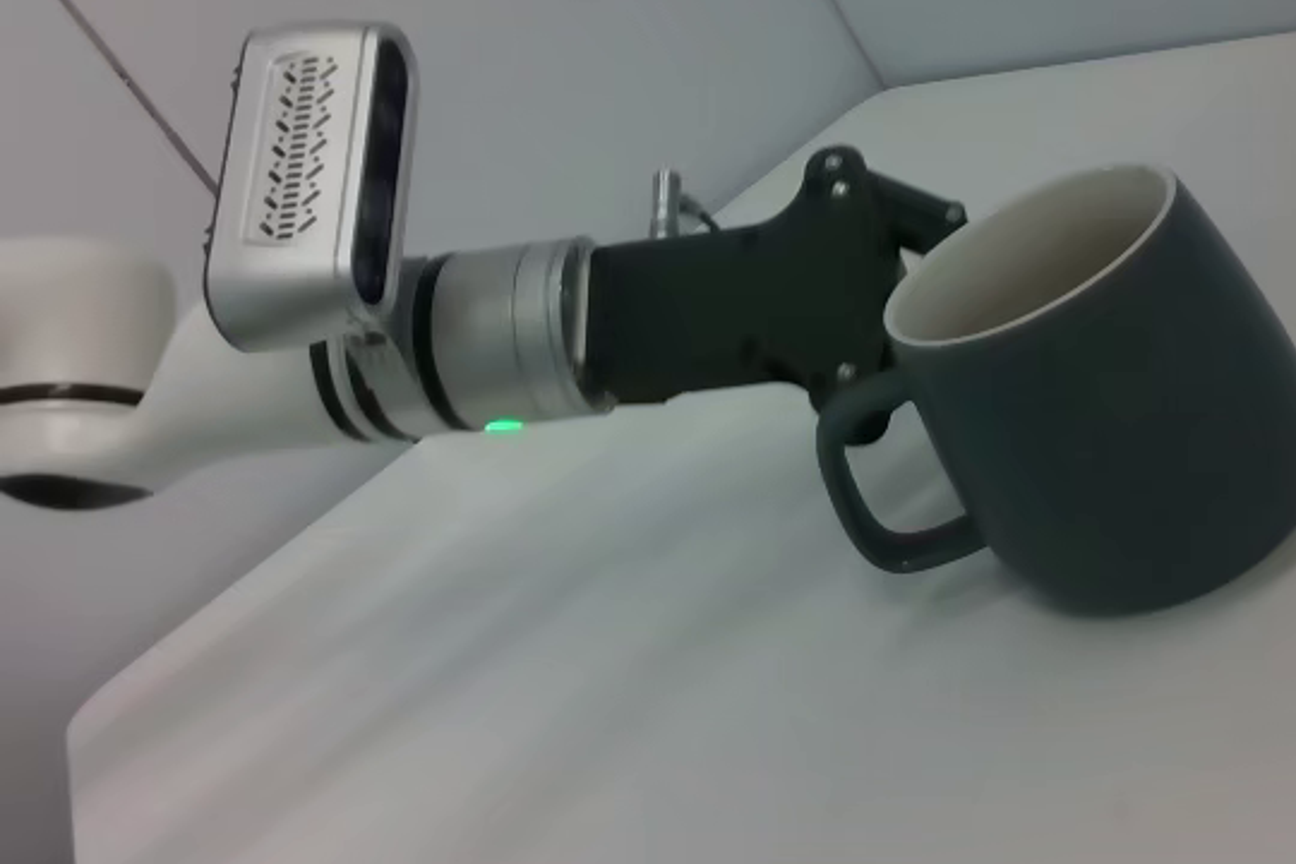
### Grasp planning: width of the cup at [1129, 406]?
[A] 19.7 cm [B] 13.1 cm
[B] 13.1 cm

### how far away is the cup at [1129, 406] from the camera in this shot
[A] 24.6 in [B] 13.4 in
[B] 13.4 in

